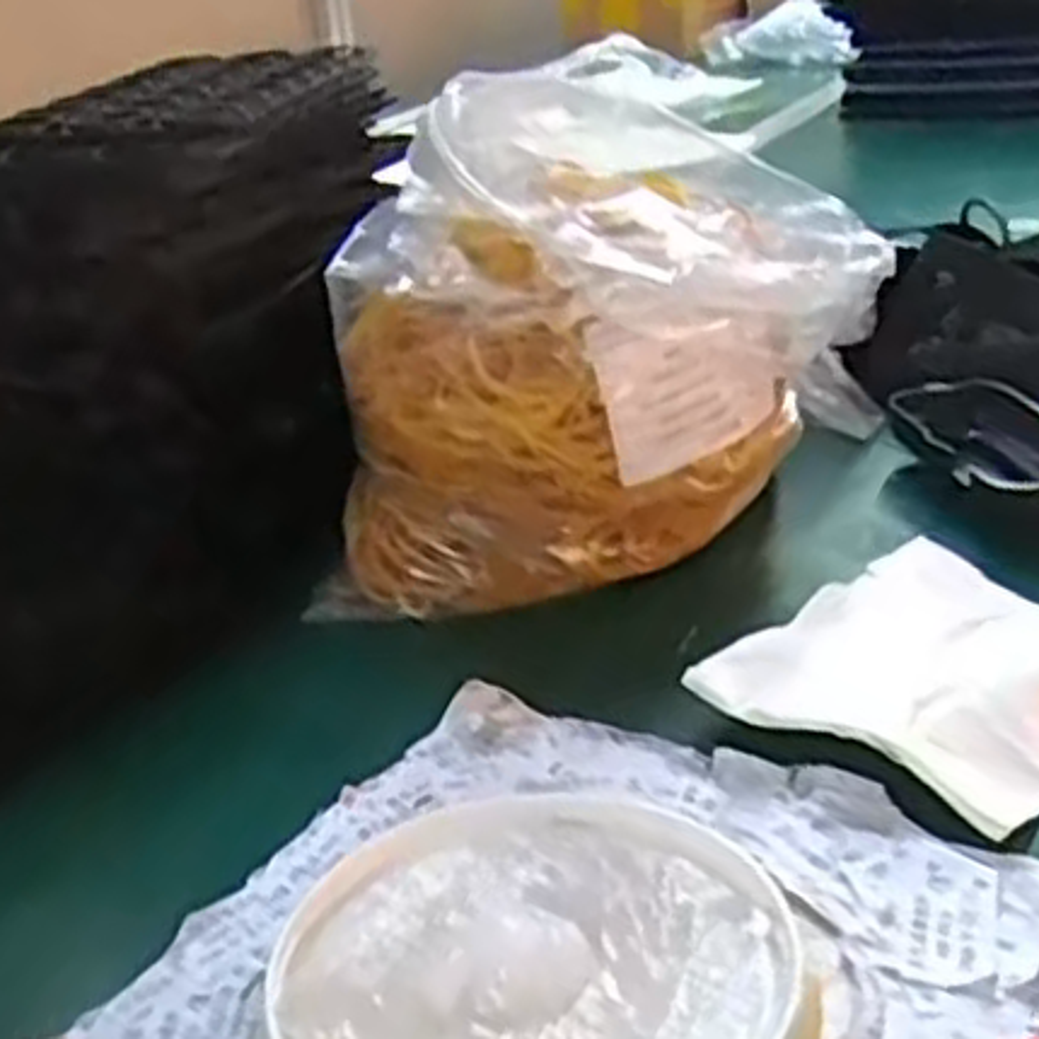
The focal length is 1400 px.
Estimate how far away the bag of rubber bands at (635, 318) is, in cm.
51.3
